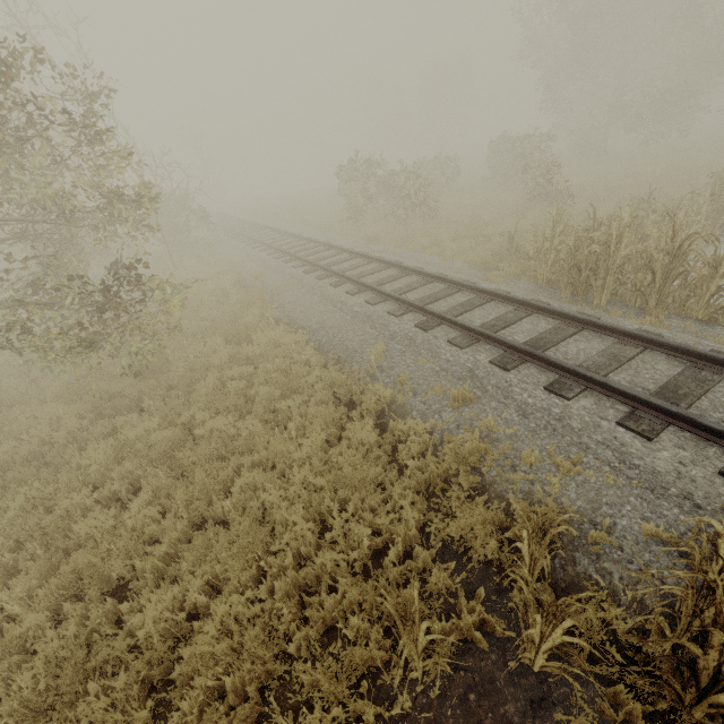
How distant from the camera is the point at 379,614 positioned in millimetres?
3658

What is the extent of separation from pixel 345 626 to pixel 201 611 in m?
1.63

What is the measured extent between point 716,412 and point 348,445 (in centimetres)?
490

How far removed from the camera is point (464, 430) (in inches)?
205

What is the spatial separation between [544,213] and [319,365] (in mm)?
13324

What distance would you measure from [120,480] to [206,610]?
9.71ft

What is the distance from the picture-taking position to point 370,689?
335 cm

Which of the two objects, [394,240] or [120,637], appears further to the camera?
[394,240]

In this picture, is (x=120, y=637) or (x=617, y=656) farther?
(x=120, y=637)

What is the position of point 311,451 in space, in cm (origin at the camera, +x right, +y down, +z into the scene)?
(-77, 138, 555)

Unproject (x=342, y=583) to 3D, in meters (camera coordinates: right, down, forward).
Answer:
(-0.22, 2.45, 4.00)

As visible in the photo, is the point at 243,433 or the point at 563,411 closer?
the point at 563,411

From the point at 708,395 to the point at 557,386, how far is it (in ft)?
5.94

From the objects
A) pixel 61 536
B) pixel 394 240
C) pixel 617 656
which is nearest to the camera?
pixel 617 656

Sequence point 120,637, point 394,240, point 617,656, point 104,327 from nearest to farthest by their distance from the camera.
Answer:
point 617,656 → point 120,637 → point 104,327 → point 394,240

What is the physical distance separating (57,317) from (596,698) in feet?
29.7

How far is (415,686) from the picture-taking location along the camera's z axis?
3.32 metres

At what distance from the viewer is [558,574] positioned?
12.3 ft

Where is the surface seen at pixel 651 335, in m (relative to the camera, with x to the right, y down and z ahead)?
(4.61, -0.42, 5.77)

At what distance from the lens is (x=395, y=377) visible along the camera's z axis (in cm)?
628

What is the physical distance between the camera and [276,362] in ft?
27.0

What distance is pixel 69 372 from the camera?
9.27 metres

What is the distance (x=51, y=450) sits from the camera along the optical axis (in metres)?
6.49
